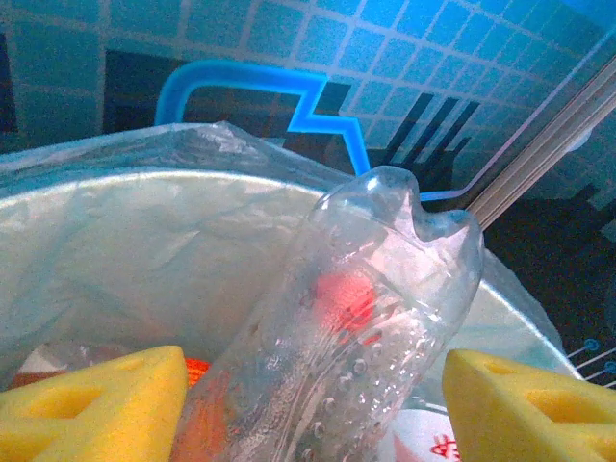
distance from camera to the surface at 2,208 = 9.9 cm
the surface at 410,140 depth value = 39.5 cm
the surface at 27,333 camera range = 13.5 cm
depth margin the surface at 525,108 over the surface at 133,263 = 31.6 cm
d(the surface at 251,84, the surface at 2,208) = 18.0 cm
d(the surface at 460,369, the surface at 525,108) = 48.9 cm
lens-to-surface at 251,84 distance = 24.8 cm
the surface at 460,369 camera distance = 8.3 cm
